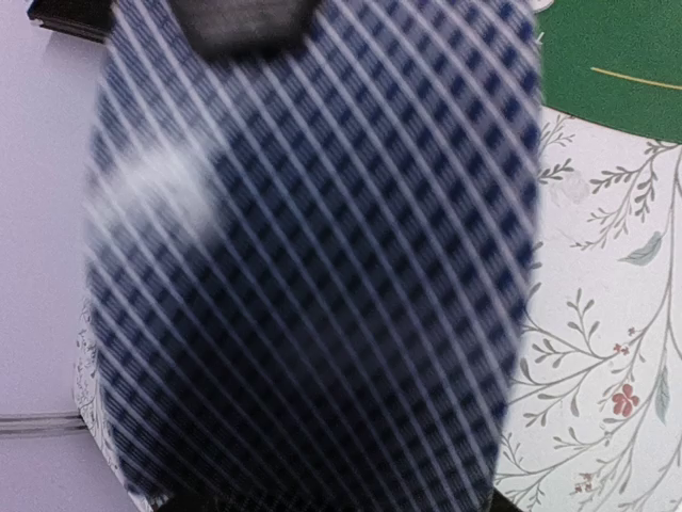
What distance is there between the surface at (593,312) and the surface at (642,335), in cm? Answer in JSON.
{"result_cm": 3.1}

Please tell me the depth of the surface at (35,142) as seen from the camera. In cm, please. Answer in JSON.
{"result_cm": 36.9}

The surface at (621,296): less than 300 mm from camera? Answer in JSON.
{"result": true}

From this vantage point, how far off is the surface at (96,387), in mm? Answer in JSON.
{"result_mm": 430}

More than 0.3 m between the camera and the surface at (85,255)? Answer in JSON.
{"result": true}

